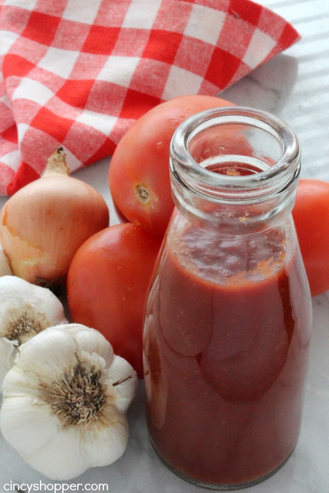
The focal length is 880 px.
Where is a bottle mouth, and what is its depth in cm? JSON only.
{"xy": [234, 154], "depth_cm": 31.8}
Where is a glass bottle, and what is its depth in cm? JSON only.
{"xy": [228, 304], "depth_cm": 30.1}
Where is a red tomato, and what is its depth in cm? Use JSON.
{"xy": [114, 286], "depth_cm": 37.1}
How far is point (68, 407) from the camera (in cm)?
34.7
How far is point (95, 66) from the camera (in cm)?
54.7
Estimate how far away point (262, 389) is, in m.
0.32
